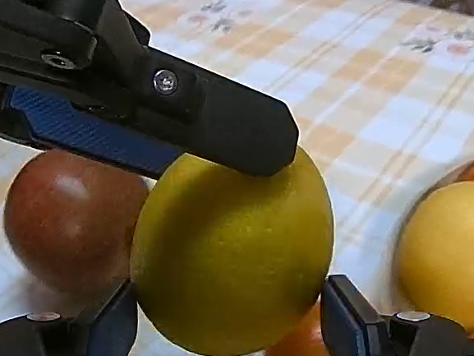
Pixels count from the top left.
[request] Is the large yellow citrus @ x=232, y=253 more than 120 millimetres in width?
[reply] no
